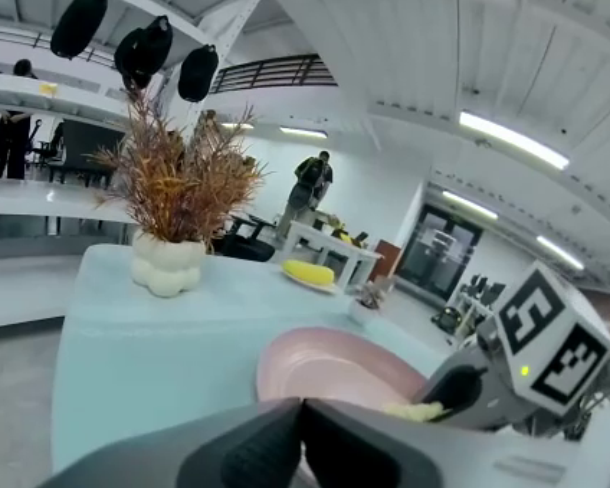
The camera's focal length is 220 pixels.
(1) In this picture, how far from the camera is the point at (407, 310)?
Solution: It's roughly 379.2 centimetres from the lens.
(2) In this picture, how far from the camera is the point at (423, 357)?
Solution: It's roughly 40.7 centimetres from the lens.
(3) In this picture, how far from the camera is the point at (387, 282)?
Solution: It's roughly 361.7 centimetres from the lens.
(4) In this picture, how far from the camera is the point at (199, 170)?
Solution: It's roughly 24.4 centimetres from the lens.
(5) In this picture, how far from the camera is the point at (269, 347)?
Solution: It's roughly 20.4 centimetres from the lens.
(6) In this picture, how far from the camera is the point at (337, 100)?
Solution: It's roughly 347.9 centimetres from the lens.
